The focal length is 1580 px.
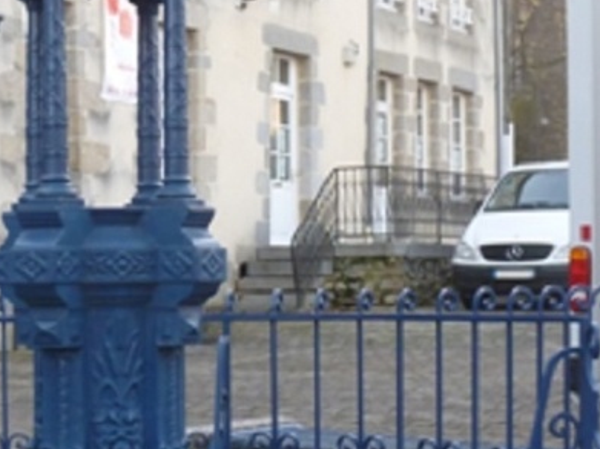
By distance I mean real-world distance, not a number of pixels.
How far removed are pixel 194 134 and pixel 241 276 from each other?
2603 millimetres

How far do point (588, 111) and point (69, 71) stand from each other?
1037cm

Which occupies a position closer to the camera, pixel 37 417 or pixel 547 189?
pixel 37 417

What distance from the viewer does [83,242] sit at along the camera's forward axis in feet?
14.9

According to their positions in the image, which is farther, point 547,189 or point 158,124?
point 547,189

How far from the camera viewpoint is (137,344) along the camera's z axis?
15.1 ft

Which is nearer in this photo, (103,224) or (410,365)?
(103,224)

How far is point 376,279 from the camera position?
844 inches

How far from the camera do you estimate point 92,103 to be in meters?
18.6

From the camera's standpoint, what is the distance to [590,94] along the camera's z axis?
9.14 meters

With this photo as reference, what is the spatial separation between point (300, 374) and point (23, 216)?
34.2 feet

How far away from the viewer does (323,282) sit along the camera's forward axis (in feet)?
70.4

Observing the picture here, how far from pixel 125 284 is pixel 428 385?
385 inches

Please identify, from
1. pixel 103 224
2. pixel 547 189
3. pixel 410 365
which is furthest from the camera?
pixel 547 189

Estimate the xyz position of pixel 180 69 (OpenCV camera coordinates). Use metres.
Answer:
(-0.36, -0.46, 4.74)

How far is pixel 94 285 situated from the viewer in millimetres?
4525

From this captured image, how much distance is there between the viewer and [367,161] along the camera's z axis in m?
25.1

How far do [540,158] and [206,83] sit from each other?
62.7 ft

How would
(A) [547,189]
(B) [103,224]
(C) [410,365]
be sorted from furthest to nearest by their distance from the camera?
(A) [547,189]
(C) [410,365]
(B) [103,224]

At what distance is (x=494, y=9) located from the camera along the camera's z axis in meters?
30.6

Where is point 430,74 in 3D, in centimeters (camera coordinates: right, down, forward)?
(219, -255, 2760)

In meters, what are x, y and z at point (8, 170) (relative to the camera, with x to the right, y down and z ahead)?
(-3.26, -0.61, 17.52)

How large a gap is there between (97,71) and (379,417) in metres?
8.48
